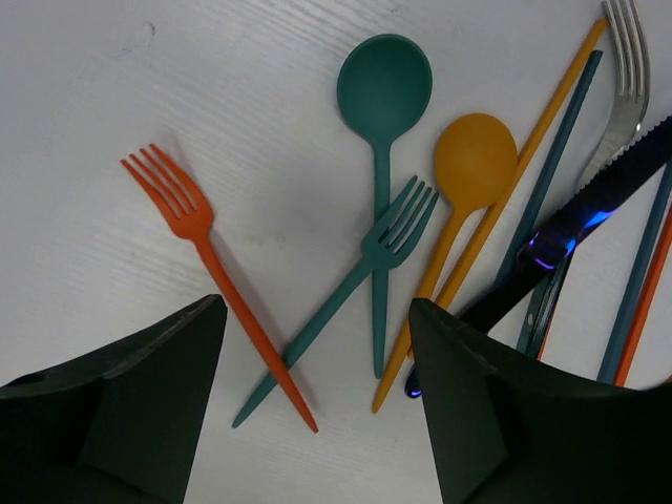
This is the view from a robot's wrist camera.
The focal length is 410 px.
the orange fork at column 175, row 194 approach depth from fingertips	6.3 cm
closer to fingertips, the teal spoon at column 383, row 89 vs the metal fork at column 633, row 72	the teal spoon
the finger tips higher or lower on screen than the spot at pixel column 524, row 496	higher
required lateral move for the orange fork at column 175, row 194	left
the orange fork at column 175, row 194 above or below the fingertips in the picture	above
